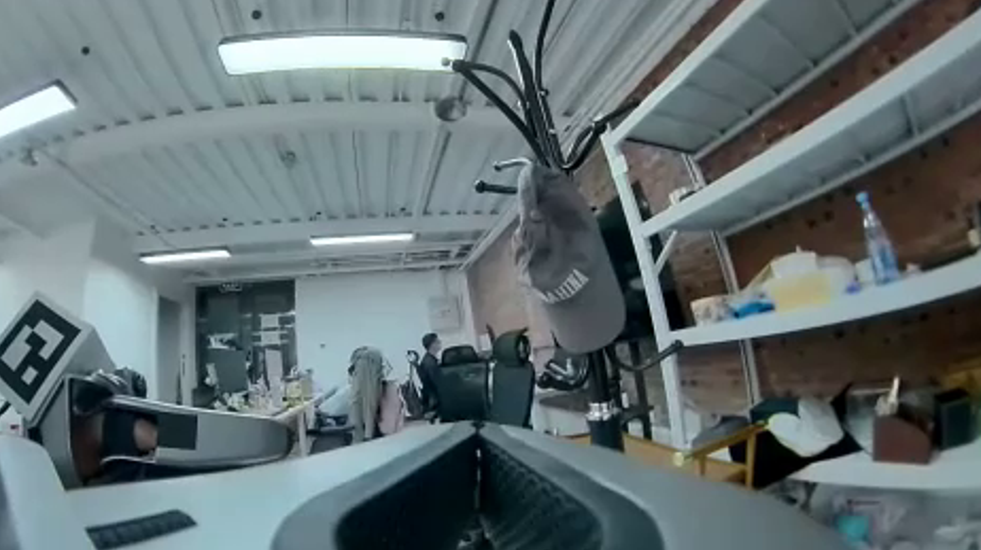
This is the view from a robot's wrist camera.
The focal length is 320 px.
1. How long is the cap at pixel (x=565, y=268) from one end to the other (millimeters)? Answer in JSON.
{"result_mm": 275}
